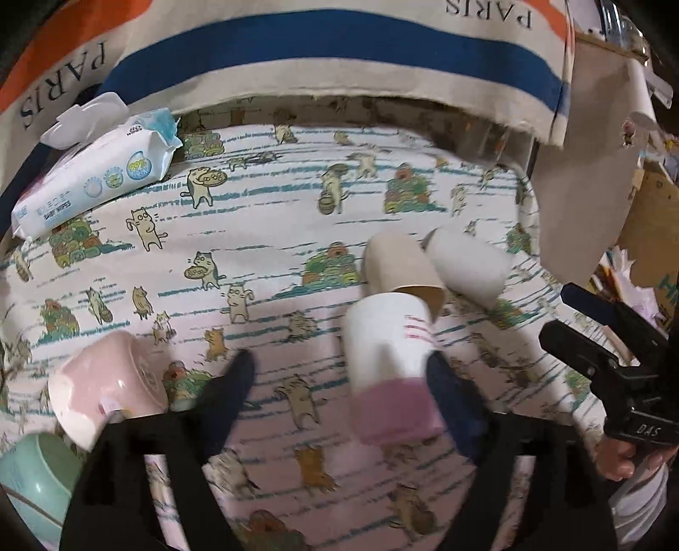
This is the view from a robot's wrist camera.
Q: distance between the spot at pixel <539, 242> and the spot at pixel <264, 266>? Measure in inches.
19.3 in
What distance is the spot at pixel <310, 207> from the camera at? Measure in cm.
26.3 cm
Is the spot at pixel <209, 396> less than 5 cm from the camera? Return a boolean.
false
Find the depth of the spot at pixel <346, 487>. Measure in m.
0.152 m
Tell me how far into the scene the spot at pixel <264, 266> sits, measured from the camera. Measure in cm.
28.7 cm
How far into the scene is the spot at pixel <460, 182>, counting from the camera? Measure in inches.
12.7 in
